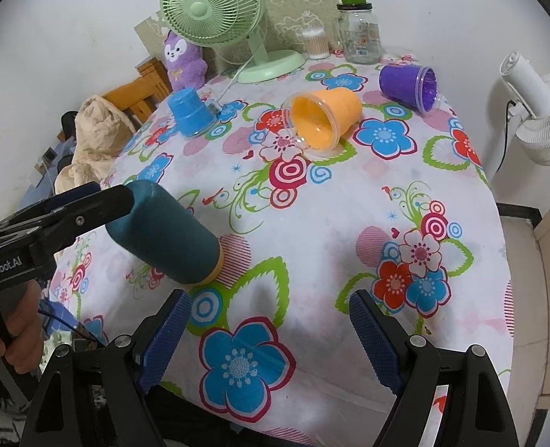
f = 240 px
**Distance of the spot at <388, 207> from the lens?
[A] 0.204 metres
[B] 0.101 metres**
A

**What's farther from the viewpoint: the spot at <176, 102> or the spot at <314, 61>?
[A] the spot at <314, 61>
[B] the spot at <176, 102>**
A

**Depth reading at the spot at <106, 301>?
[A] 0.245 metres
[B] 0.127 metres**
A

**Tell me the distance between the spot at <349, 91> and the spot at <176, 102>.
[A] 0.589 metres
[B] 0.270 metres
[C] 1.287 metres**
B

